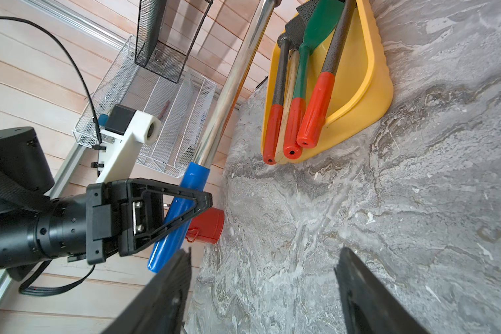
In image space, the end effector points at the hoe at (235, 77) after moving up.
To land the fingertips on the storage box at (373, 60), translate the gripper 12.8 cm to the right, 4.5 cm up and 21.3 cm forward.
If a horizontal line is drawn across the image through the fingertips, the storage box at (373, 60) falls above it.
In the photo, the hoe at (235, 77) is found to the left of the gripper.
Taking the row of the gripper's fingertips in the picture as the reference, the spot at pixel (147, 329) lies below it.
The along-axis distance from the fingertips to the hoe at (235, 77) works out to 20.5 cm.
